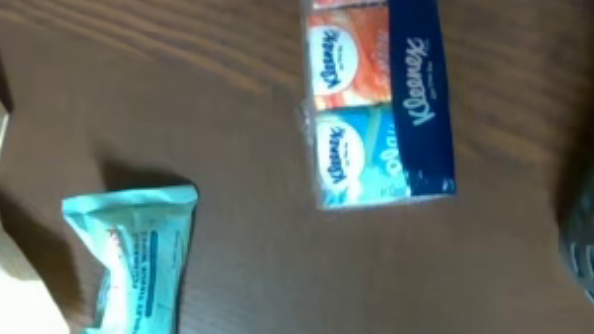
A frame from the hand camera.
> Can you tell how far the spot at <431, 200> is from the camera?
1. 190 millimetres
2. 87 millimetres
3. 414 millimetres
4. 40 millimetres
3
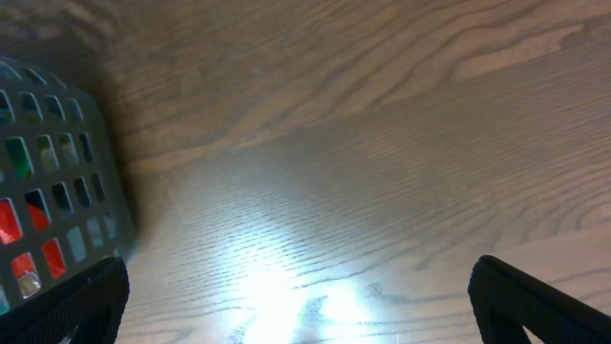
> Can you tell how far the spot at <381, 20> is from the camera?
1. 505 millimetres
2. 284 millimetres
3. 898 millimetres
2
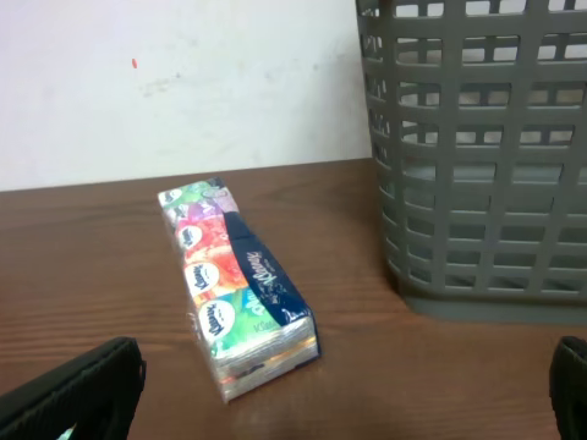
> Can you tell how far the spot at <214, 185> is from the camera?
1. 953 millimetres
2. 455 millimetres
2
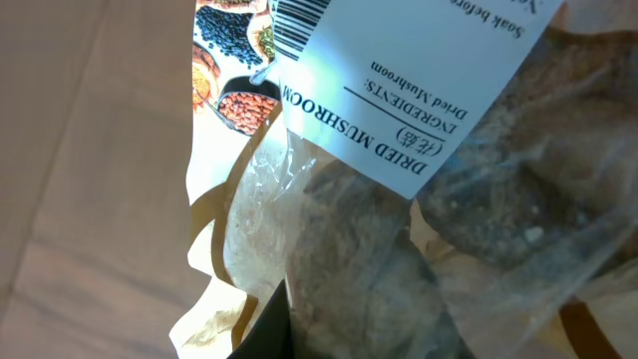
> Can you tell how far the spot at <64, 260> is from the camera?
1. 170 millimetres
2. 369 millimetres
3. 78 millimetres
2
